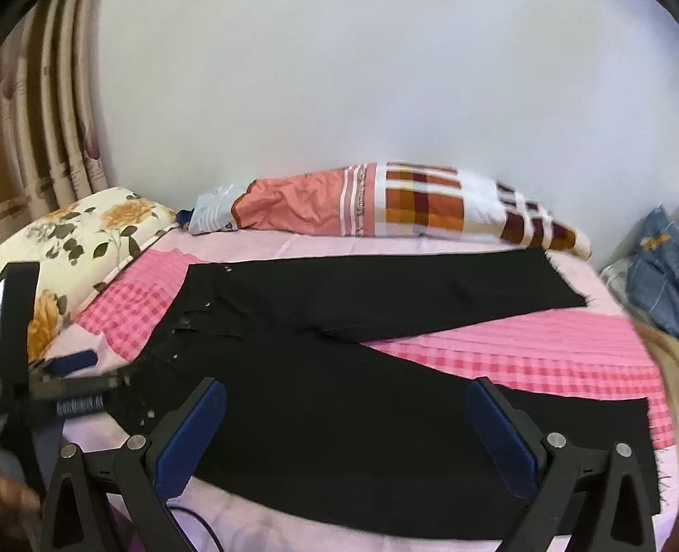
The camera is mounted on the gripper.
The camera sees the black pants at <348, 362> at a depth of 0.298 m.
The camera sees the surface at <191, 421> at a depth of 0.075 m.
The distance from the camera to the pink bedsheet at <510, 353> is 0.306 m.
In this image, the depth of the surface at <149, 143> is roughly 0.763 m.
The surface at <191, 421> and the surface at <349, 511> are 0.182 m apart.
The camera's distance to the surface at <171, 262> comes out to 0.535 m.
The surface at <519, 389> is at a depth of 0.256 m.
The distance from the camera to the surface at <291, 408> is 0.251 m.
